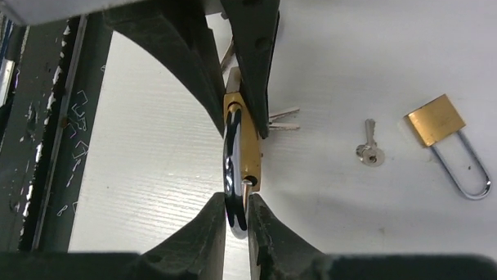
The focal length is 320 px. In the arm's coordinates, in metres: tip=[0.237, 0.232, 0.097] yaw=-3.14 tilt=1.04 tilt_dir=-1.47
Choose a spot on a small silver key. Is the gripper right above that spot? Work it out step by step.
Small silver key: pixel (369, 153)
Where the gripper would land: (236, 201)
Offset right in the picture ≈ 0.080 m
Offset up in the picture ≈ 0.036 m
Picture right, in the arm's axes = (cos(yaw), sin(yaw)) = (cos(-3.14), sin(-3.14)) = (-1.000, -0.002)
Picture up, in the arm's axes = (-sin(yaw), cos(yaw)) = (0.002, -1.000)
Move = offset right * picture right + offset up * picture up = 0.080 * (-1.000, -0.002) + 0.036 * (0.002, -1.000) = (-0.080, -0.036) m
New position = tip + move = (0.237, 0.232) + (-0.080, -0.036) = (0.157, 0.196) m
Distance to move = sqrt((-0.080)^2 + (-0.036)^2) = 0.088 m
Lined up (within 0.02 m)? 0.088 >= 0.02, so no
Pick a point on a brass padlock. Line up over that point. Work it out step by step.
Brass padlock: pixel (436, 120)
Where the gripper would land: (236, 201)
Offset right in the picture ≈ 0.122 m
Offset up in the picture ≈ 0.055 m
Picture right, in the arm's axes = (cos(yaw), sin(yaw)) = (cos(-3.14), sin(-3.14)) = (-1.000, -0.002)
Picture up, in the arm's axes = (-sin(yaw), cos(yaw)) = (0.002, -1.000)
Move = offset right * picture right + offset up * picture up = 0.122 * (-1.000, -0.002) + 0.055 * (0.002, -1.000) = (-0.122, -0.055) m
New position = tip + move = (0.237, 0.232) + (-0.122, -0.055) = (0.115, 0.177) m
Distance to move = sqrt((-0.122)^2 + (-0.055)^2) = 0.134 m
Lined up before the move (within 0.02 m)? 0.134 >= 0.02, so no
